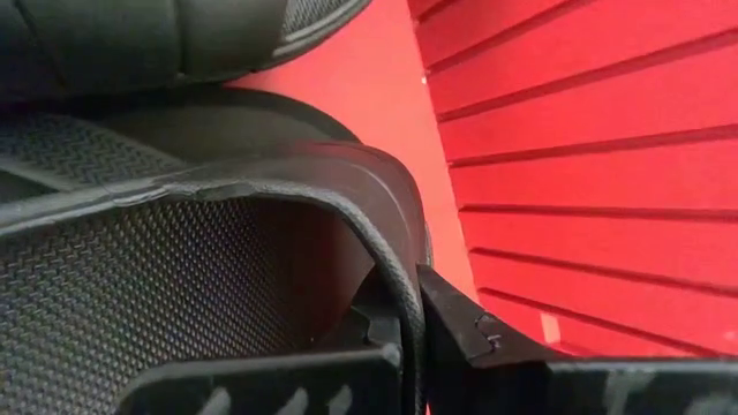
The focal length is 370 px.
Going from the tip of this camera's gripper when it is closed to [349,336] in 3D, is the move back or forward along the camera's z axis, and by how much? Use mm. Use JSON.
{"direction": "back", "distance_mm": 45}

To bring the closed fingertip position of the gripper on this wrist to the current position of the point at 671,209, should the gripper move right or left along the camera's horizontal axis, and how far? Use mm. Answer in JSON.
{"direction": "right", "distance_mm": 117}

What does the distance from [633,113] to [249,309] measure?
0.176 meters

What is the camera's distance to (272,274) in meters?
0.134

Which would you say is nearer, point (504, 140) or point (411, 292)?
point (411, 292)

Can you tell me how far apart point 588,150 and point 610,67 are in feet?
0.126

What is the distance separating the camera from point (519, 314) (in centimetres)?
25.2

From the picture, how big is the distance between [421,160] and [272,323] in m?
0.157

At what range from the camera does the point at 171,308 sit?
4.57 inches

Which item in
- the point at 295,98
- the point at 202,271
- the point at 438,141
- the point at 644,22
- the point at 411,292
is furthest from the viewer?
the point at 438,141

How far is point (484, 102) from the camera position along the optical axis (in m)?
0.223

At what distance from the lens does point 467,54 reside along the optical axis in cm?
22.2

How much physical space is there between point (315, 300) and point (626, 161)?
0.490ft

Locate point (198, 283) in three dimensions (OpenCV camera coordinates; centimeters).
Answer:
(-5.6, 2.3, 12.1)

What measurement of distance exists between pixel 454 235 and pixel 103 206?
0.227 metres

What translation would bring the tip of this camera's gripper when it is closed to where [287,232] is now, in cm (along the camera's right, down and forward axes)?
(-4.1, -1.1, 2.6)

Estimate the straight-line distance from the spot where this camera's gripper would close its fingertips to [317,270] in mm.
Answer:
42

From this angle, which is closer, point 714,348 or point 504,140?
point 714,348

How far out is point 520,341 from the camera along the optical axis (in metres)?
0.064

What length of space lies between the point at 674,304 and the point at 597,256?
3.7 cm

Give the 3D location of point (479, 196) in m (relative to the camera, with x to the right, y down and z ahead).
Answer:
(0.072, -0.010, 0.251)

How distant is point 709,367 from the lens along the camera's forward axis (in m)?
0.036

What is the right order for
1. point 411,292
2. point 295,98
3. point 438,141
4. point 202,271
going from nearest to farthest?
point 411,292
point 202,271
point 295,98
point 438,141

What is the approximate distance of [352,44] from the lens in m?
0.221

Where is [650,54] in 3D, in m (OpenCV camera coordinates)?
(0.112, -0.063, 0.149)

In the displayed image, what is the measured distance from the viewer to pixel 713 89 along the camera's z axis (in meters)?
0.134

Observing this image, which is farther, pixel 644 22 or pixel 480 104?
pixel 480 104
